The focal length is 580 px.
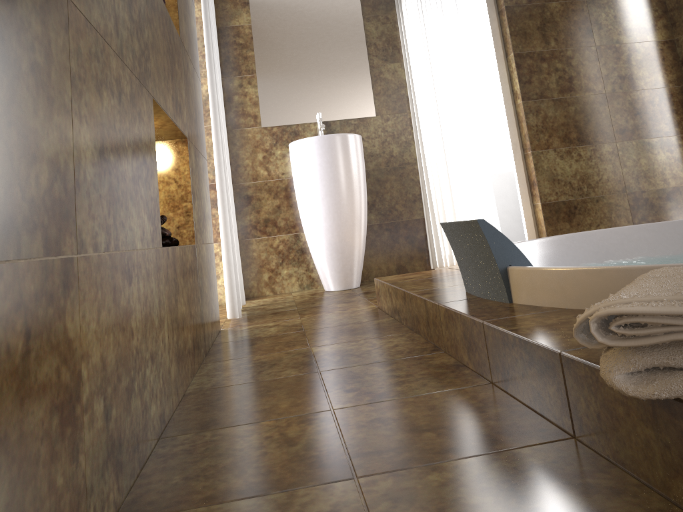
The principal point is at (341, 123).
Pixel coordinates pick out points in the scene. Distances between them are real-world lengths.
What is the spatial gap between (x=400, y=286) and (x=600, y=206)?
2467mm

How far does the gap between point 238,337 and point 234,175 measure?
165 cm

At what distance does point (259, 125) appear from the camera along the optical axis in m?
3.80

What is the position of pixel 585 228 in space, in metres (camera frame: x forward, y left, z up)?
(3.92, -1.66, -0.71)

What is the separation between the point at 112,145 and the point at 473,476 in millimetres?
740

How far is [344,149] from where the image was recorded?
3393 mm

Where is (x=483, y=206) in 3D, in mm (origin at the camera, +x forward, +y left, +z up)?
(3861, -954, -555)

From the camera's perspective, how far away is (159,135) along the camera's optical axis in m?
1.85

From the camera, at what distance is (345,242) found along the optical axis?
3.33 meters

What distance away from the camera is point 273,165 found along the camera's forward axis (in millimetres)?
3756

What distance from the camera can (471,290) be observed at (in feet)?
5.30

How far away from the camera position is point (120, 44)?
110cm

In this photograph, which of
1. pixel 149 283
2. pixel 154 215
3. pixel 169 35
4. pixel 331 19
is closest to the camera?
pixel 149 283

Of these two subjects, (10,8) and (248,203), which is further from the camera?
(248,203)

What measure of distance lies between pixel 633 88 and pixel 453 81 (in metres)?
1.35

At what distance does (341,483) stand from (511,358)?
0.42 meters

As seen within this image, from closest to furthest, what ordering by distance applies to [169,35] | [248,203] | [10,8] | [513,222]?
[10,8]
[169,35]
[248,203]
[513,222]

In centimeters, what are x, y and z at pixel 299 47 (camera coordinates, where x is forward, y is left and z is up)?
(392, 29, 52)

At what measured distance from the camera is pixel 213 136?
2.69 meters

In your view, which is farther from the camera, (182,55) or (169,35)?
(182,55)

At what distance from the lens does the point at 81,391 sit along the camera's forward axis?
28.0 inches

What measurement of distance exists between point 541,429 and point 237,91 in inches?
124

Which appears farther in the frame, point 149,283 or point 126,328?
point 149,283
